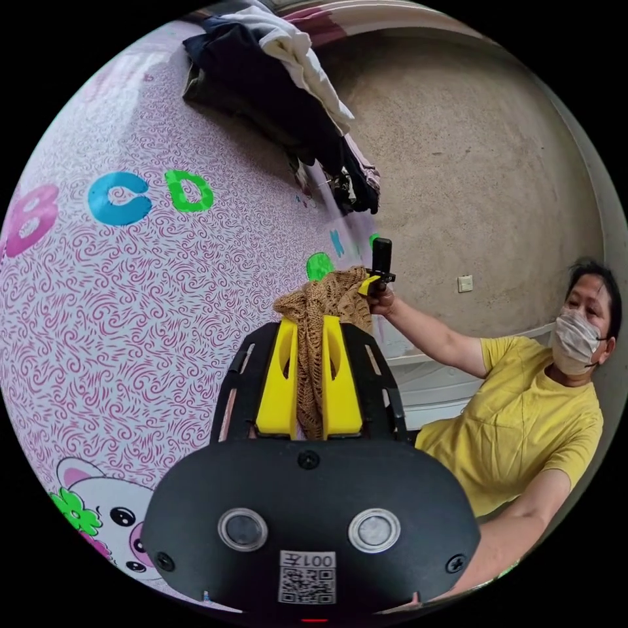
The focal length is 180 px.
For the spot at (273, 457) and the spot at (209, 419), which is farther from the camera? The spot at (209, 419)
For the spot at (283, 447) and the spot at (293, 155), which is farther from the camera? The spot at (293, 155)
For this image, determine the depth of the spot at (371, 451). Around 0.047 m
